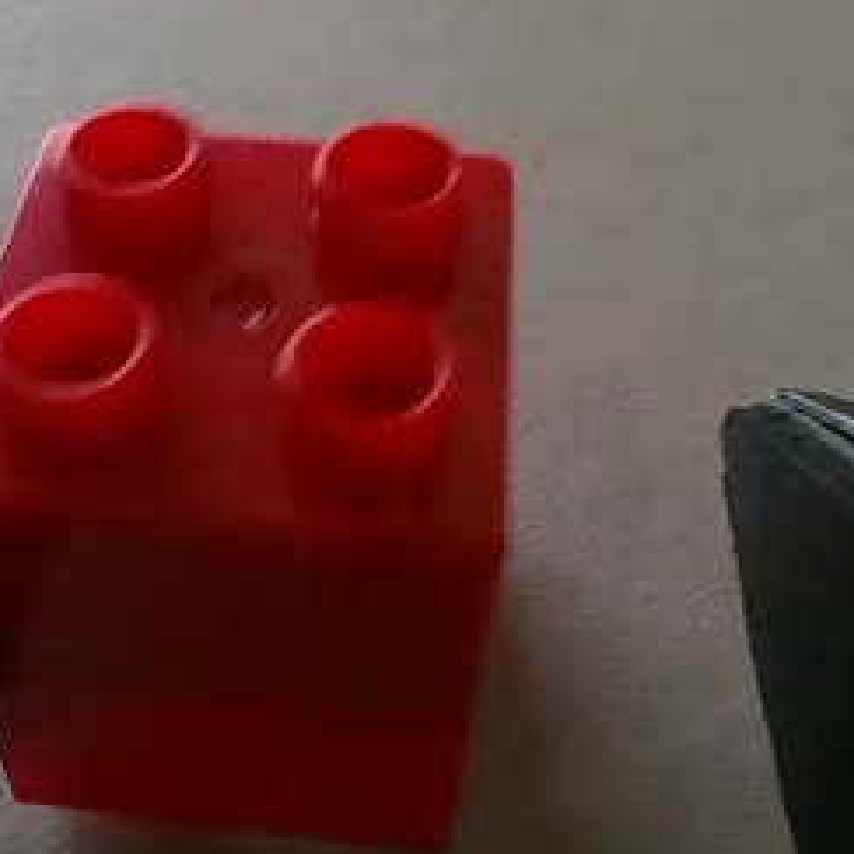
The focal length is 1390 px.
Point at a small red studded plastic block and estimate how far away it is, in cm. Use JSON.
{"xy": [215, 467], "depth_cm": 7.6}
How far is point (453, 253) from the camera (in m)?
0.086
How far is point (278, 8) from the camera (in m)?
0.159
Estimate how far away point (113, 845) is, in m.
0.096
